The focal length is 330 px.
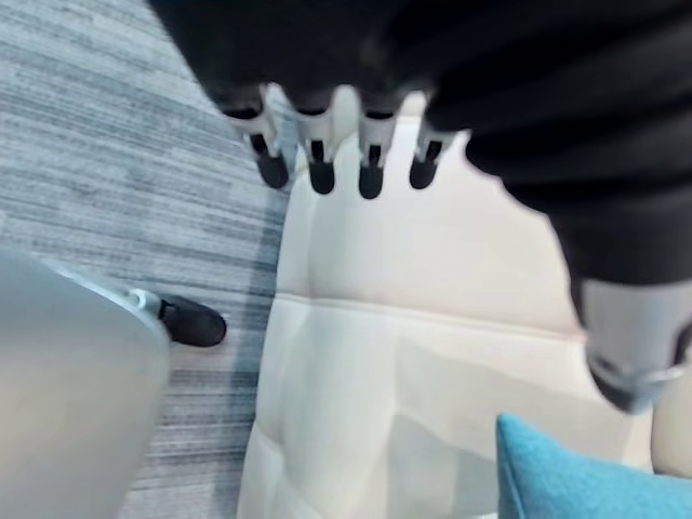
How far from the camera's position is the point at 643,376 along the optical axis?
0.122 meters

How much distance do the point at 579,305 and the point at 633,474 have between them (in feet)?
0.402

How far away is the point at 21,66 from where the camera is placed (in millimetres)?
478

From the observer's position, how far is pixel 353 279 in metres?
0.279

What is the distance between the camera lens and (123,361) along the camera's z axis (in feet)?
0.502

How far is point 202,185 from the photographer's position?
1.875 feet

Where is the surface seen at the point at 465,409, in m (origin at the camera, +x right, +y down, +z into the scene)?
(0.092, 0.116, 0.271)

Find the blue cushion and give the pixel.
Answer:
(579, 480)

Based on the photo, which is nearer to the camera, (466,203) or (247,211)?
(466,203)

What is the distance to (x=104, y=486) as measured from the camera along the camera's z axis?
15.0cm

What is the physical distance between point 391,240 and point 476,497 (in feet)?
0.720

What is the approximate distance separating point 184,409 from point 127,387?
1.527 feet

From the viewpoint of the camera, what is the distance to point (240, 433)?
584 millimetres

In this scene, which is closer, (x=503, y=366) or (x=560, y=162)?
(x=560, y=162)

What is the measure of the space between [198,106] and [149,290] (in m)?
0.330

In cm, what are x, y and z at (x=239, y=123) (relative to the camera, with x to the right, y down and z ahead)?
(-4.1, -5.2, 11.7)

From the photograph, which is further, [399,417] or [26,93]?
[26,93]

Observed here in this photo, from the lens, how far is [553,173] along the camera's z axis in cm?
8.2
